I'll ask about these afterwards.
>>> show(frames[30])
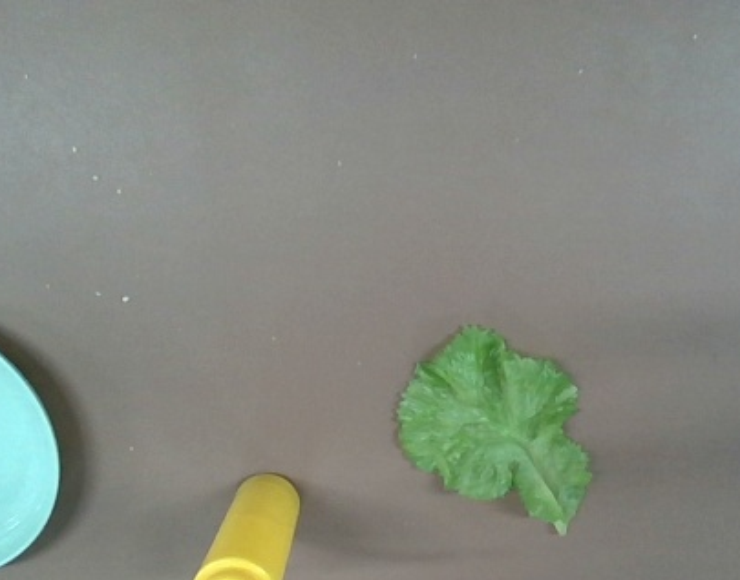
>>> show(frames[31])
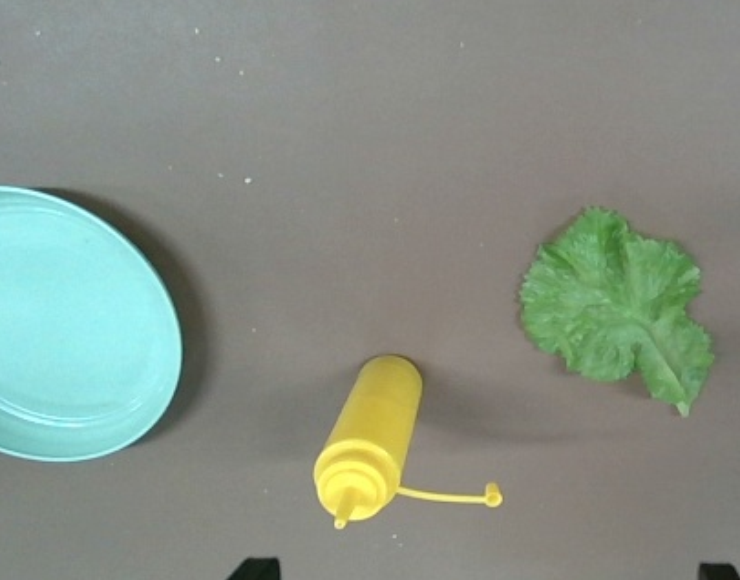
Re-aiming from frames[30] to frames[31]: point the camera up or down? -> Down
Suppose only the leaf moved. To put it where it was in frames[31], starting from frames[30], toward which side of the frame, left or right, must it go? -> Right
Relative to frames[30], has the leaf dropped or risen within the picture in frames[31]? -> Risen
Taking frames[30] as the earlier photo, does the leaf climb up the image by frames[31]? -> Yes
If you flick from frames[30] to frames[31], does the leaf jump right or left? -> Right
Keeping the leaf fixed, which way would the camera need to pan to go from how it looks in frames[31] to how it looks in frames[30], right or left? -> Right
